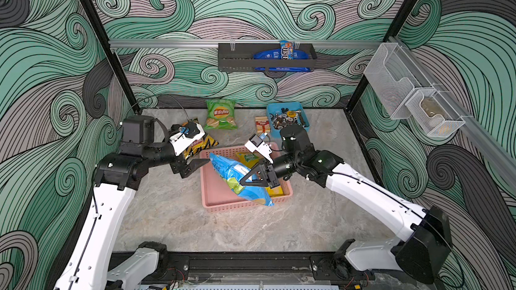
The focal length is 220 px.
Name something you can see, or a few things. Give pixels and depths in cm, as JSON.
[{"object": "blue packet on shelf", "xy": [270, 54], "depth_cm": 94.7}, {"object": "small snack packet on shelf", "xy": [287, 46], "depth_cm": 92.5}, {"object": "red playing card box", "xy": [263, 126], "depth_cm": 113.5}]
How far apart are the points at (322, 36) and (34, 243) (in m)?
1.236
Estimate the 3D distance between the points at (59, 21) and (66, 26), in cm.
3.5
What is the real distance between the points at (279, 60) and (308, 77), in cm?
27.6
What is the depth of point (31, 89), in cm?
62.4
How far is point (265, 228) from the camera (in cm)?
83.6
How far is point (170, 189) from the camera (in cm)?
93.5
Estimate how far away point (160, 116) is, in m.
1.204
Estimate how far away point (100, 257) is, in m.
0.383
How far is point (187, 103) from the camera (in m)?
1.233
